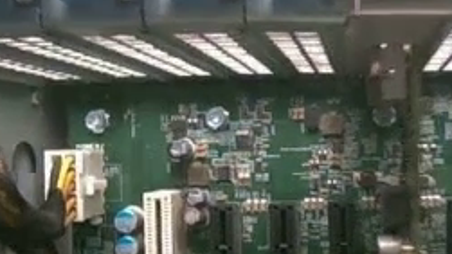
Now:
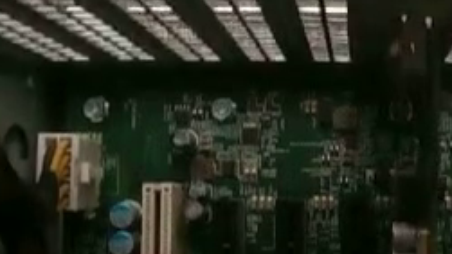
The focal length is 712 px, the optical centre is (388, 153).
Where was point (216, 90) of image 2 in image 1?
[210, 100]
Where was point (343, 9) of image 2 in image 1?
[318, 45]
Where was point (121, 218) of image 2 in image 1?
[125, 224]
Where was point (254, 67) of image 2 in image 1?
[243, 78]
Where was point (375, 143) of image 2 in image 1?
[361, 146]
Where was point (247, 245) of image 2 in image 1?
[243, 245]
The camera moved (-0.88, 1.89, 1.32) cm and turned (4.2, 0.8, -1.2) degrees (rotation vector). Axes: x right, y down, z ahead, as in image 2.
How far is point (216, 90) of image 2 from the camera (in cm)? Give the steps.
Same point in image 1: (210, 100)
Lens distortion: small
Without the rotation = (210, 100) rotated by (-4.2, -0.8, 1.2) degrees = (201, 148)
Parallax in y = 148 − 90 = 58 px
Pixels from centre = 148 − 153 = -5 px
Depth = (focal length × move down − pixels from centre × move ahead) ÷ parallax = (712 × 1.89 − (-5) × 1.32) ÷ 58 = (1345.68 − (-6.6)) ÷ 58 = 1352.28 ÷ 58 = 23.3 cm
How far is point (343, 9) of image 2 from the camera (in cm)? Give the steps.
Same point in image 1: (318, 45)
Lens distortion: small
Without the rotation = (318, 45) rotated by (-4.2, -0.8, 1.2) degrees = (310, 96)
Parallax in y = 96 − 9 = 87 px
Pixels from centre = 96 − 153 = -57 px
Depth = (focal length × move down − pixels from centre × move ahead) ÷ parallax = (712 × 1.89 − (-57) × 1.32) ÷ 87 = (1345.68 − (-75.24)) ÷ 87 = 1420.92 ÷ 87 = 16.3 cm
